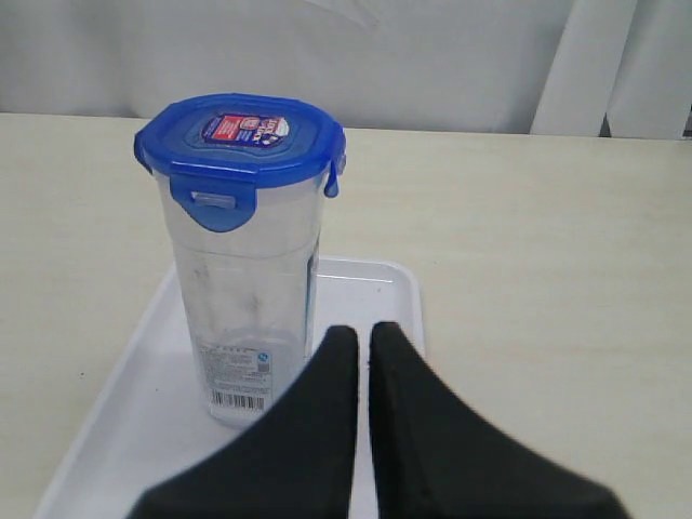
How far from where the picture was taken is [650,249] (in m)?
0.517

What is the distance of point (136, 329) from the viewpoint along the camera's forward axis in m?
0.368

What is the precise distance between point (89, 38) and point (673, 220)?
0.693m

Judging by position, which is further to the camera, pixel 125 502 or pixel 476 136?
pixel 476 136

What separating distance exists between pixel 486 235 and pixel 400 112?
0.268m

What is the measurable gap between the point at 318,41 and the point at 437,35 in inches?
5.76

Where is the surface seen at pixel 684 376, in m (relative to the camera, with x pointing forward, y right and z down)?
(0.380, 0.240, 0.096)

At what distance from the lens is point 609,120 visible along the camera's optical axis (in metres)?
0.721

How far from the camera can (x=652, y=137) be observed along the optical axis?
73.6cm

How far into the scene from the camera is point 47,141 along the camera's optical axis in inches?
24.59

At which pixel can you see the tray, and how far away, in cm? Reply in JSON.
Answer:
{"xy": [135, 402], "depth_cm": 32.8}

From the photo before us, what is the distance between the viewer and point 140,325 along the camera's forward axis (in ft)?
1.213

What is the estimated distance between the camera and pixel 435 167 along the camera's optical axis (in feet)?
2.094

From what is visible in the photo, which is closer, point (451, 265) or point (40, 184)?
point (451, 265)

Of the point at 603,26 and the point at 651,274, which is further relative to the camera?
the point at 603,26

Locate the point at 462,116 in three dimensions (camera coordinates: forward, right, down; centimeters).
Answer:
(72.3, 15.9, -16.8)

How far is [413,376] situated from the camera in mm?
90

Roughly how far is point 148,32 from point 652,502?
66.4cm

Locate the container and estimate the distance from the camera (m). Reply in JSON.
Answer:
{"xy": [255, 291], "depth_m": 0.252}
